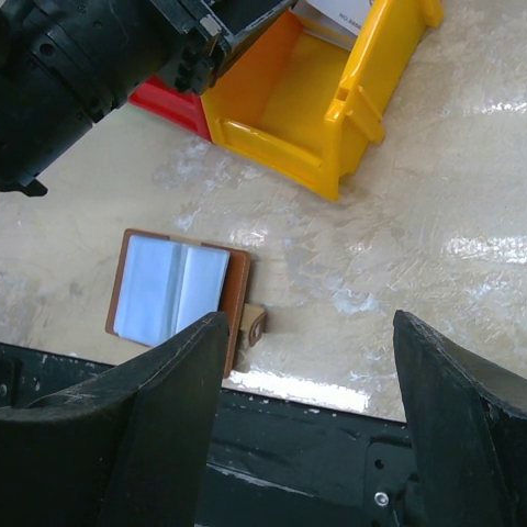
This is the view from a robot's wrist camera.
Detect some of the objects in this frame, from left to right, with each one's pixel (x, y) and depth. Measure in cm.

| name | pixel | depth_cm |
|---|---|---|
| yellow plastic bin | [299, 104] | 34.5 |
| white box | [316, 23] | 32.0 |

